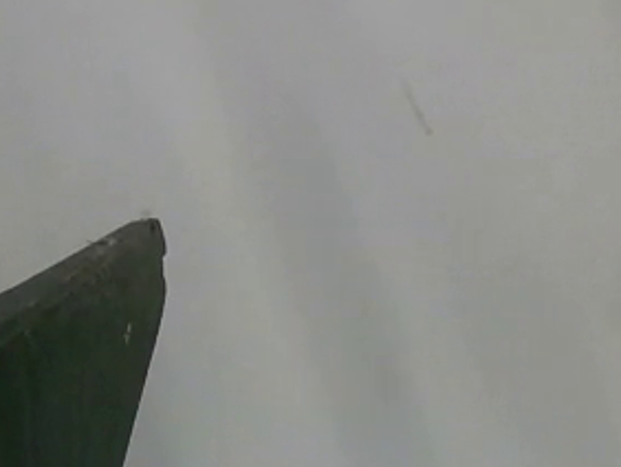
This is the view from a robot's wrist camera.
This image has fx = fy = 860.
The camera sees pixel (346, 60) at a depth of 386 millimeters.
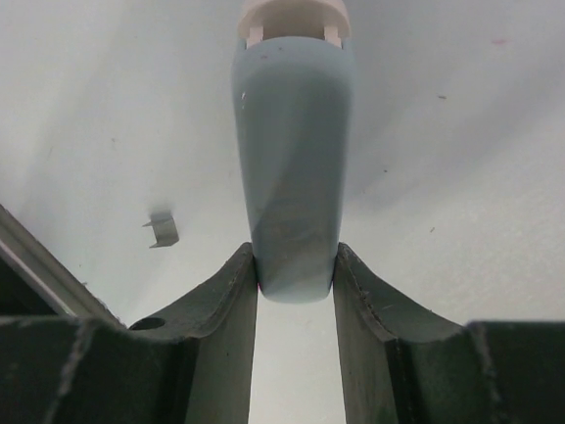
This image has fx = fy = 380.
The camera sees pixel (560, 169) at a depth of 144 millimeters.
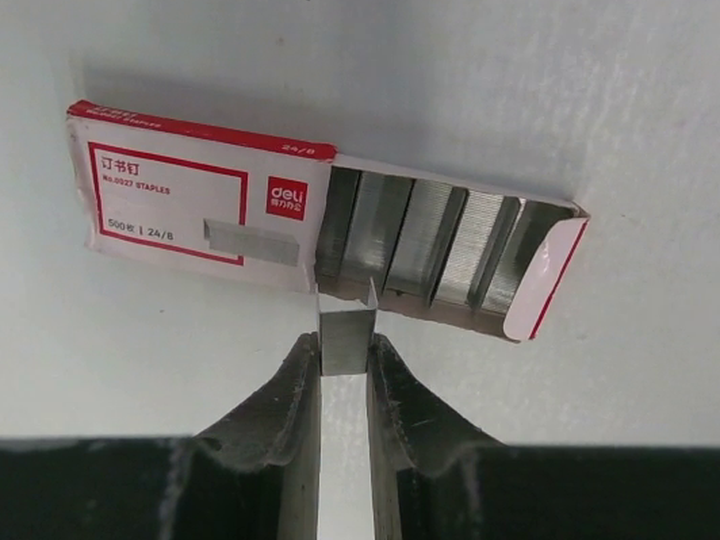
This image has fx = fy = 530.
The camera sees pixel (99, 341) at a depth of 177 millimeters.
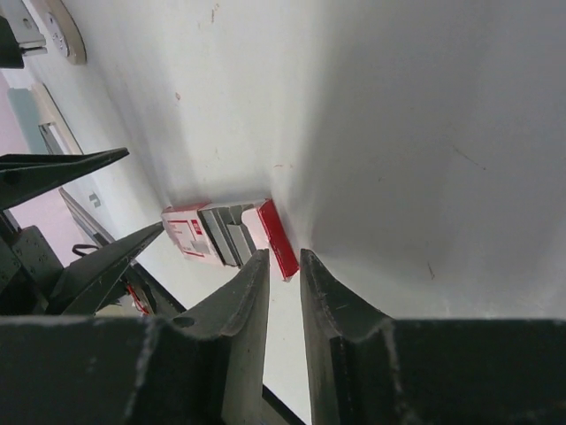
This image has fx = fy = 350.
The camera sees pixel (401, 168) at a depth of 99 millimeters.
